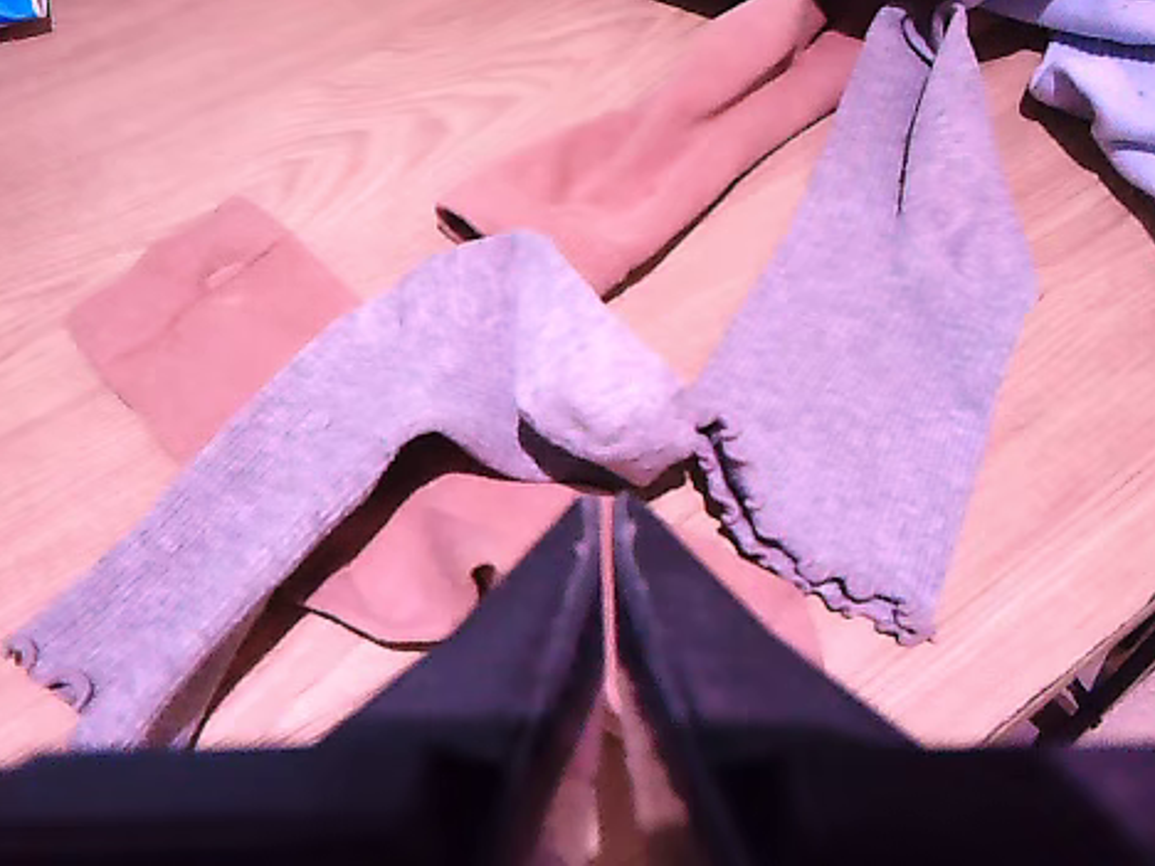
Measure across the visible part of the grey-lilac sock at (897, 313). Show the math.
Actual span ~ 7.7 cm
Edges: (766, 273), (1011, 348)
Span in the image = sqrt((1011 - 766)**2 + (348 - 273)**2) = 256 px
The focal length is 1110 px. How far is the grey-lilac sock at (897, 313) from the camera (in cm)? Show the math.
Depth = focal length * actual span / span in the image = 1110 * 7.7 / 256 = 33.4 cm
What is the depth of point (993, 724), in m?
0.27
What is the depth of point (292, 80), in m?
0.45
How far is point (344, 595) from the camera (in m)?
0.30
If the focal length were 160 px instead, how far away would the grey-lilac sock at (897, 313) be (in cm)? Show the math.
Depth = focal length * actual span / span in the image = 160 * 7.7 / 256 = 4.8 cm
